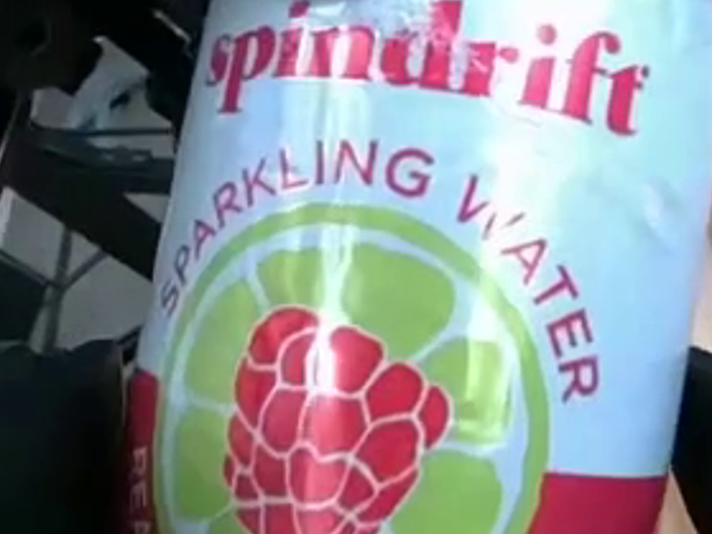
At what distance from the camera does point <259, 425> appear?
about 7.9 centimetres
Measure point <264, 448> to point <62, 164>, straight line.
about 51.1 centimetres
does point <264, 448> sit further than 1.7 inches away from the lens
yes
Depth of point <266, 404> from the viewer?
about 7.9 centimetres
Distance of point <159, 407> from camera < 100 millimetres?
yes
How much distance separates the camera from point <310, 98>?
about 8.2 centimetres
